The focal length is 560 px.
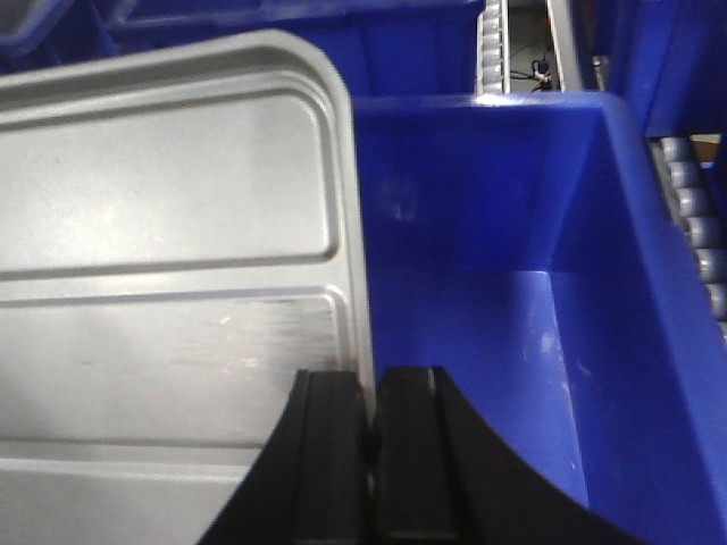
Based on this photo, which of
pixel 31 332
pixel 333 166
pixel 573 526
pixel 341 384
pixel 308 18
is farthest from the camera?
pixel 308 18

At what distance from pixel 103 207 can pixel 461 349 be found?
334 mm

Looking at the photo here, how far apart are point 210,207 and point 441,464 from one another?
9.6 cm

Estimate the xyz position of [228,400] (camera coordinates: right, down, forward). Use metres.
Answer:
(-0.039, 0.043, 0.165)

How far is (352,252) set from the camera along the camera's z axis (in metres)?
0.145

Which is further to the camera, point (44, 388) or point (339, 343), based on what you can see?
point (44, 388)

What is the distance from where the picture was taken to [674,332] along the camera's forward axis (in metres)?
0.242

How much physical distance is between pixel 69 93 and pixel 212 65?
0.045 metres

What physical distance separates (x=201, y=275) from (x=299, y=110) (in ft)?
0.176

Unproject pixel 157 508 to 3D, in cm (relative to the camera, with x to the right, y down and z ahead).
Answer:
(-6.7, 8.3, 18.5)

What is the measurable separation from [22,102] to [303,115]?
8.3 cm

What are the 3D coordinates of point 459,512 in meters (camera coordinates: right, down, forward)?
(0.013, 0.035, 0.077)

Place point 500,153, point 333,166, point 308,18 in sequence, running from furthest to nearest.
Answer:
point 308,18 → point 500,153 → point 333,166

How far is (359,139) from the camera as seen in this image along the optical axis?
39.2 centimetres

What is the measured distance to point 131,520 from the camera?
0.191 metres

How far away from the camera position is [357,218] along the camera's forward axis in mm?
143

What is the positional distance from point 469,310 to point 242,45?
365mm

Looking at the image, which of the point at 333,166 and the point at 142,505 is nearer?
the point at 333,166

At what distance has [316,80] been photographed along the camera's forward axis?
0.136m

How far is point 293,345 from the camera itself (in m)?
0.151

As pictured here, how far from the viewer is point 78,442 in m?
0.185

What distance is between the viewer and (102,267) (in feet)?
0.542

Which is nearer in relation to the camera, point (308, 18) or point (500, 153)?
point (500, 153)
